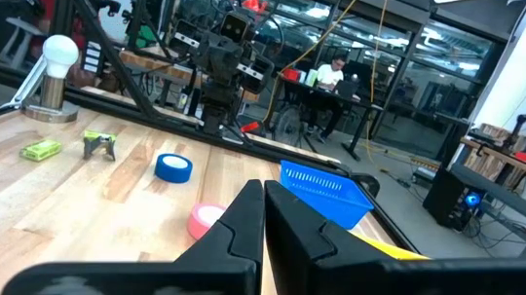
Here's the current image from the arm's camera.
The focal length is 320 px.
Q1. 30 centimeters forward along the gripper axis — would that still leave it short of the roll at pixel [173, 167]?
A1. Yes.

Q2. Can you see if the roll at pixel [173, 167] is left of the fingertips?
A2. Yes.

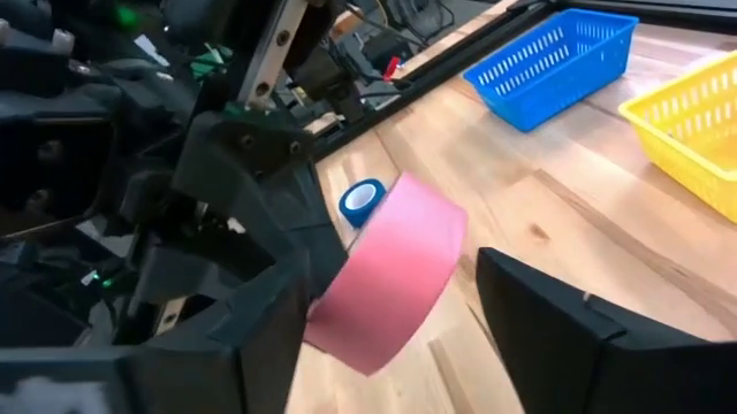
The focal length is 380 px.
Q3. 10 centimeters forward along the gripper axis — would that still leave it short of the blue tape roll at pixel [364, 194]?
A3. Yes.

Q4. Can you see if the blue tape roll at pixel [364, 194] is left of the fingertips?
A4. Yes.

